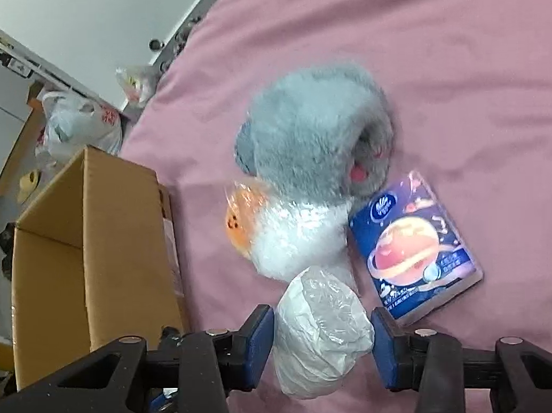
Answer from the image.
Given the location of the cardboard box located at column 96, row 277, the move that brings the grey fuzzy toy located at column 318, row 133 there in camera terms is 0.144 m left, 0.082 m down and 0.021 m forward.
The cardboard box located at column 96, row 277, when compared with the blue tissue pack in the photo, sits on the left.
The vertical direction in the picture that takes the blue tissue pack to the grey fuzzy toy is up.
